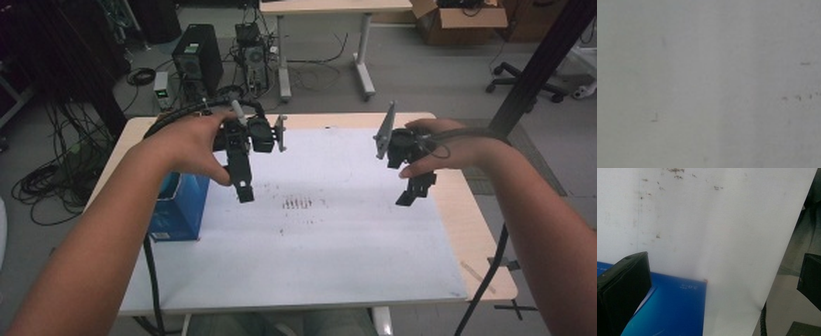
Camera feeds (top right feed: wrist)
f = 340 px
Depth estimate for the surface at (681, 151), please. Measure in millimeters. Somewhere near 282 mm.
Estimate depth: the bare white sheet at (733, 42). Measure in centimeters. Estimated at 26.4 cm.
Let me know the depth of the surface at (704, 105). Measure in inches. Roughly 10.8 in from the viewpoint.
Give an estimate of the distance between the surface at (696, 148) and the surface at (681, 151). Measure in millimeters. It's about 13 mm.
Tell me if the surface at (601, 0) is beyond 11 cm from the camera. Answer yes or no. Yes
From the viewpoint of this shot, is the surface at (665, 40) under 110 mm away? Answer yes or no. No
